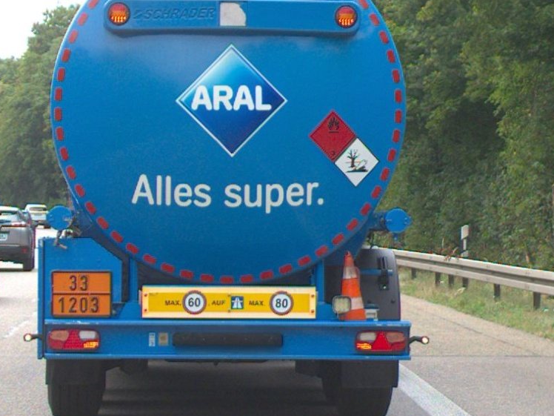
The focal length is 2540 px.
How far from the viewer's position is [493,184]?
6240cm

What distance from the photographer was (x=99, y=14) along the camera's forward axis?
53.3 feet

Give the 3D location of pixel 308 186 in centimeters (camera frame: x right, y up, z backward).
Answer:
(20, 13, -1608)

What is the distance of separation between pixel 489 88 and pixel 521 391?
38750mm

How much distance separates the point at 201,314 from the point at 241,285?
47cm

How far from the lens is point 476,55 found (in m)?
59.8

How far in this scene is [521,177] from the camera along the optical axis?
5994 centimetres

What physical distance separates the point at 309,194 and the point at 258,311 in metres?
0.82

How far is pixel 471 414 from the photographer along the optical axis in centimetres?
1943

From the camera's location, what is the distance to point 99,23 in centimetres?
1624

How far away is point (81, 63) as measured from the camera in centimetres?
1630

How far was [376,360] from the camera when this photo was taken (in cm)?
1596

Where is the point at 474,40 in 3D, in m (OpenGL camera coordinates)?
(4.64, 3.91, -59.65)

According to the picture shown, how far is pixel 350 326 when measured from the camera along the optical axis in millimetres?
18192

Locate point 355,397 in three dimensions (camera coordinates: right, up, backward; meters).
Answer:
(0.58, -1.40, -18.95)
